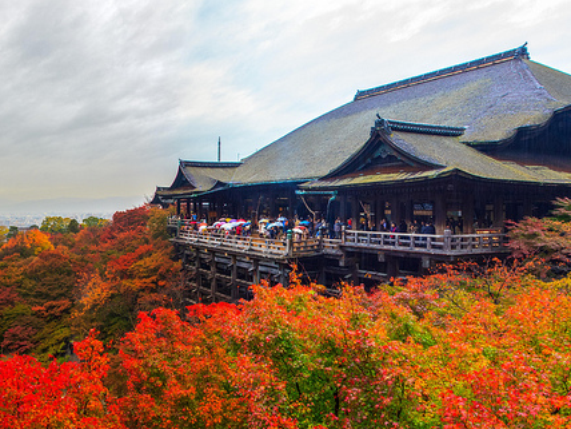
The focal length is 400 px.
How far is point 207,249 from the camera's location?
25.9 meters

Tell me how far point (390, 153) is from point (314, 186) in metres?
4.38

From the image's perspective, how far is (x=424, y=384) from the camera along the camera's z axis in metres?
6.43

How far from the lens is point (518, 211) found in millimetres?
18346

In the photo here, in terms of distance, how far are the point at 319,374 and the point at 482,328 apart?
3697mm

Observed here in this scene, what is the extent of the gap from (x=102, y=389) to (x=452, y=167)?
1284 centimetres

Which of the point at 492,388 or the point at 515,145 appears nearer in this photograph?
the point at 492,388

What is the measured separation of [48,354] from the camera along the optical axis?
2175 centimetres

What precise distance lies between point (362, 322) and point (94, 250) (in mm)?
32365

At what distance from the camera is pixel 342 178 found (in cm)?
2029

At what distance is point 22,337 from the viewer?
24.0m

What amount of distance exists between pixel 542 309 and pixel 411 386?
4.22 m

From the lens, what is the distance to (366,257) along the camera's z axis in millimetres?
19121

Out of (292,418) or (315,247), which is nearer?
(292,418)

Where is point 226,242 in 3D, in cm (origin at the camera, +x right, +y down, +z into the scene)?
(-339, 161, 2308)

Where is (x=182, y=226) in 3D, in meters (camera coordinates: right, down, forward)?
(-7.86, 0.92, 30.70)

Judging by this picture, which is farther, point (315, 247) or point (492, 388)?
point (315, 247)

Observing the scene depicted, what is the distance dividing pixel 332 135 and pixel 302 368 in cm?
2629

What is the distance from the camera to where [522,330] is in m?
7.83

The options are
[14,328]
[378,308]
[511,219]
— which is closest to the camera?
[378,308]

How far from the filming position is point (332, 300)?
10213mm

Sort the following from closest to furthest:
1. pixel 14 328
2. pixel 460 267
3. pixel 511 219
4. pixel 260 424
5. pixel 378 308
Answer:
pixel 260 424 < pixel 378 308 < pixel 460 267 < pixel 511 219 < pixel 14 328

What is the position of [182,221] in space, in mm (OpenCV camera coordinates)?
(-8136, 536, 31777)
